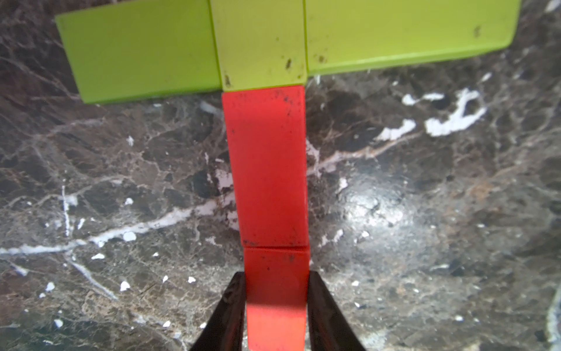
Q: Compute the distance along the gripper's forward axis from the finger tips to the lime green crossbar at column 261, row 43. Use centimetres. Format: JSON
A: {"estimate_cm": 1.2}
